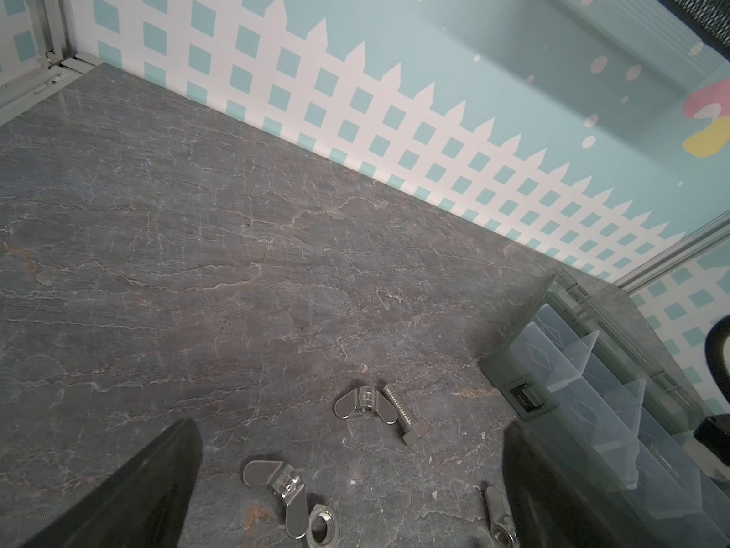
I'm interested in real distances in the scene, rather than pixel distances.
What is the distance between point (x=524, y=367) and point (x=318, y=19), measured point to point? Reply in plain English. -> The real-world distance between point (x=524, y=367) and point (x=318, y=19) is approximately 488 mm.
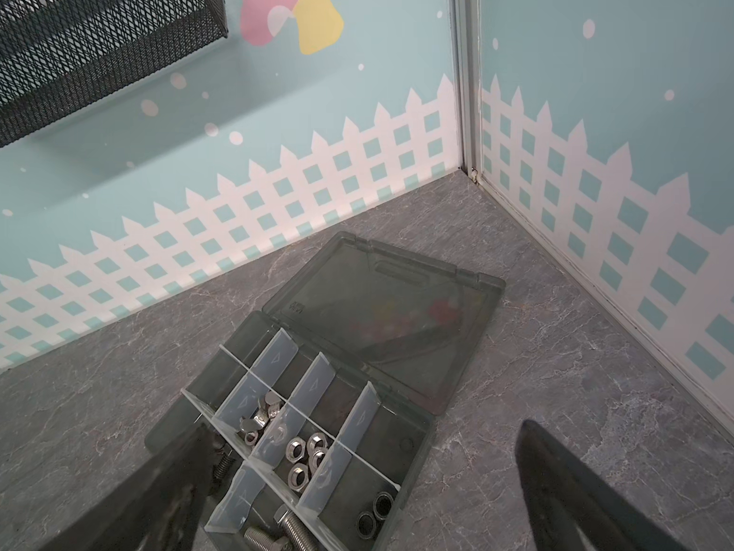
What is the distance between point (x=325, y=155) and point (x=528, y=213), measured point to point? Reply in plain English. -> The real-world distance between point (x=325, y=155) and point (x=528, y=213) is approximately 369 mm.
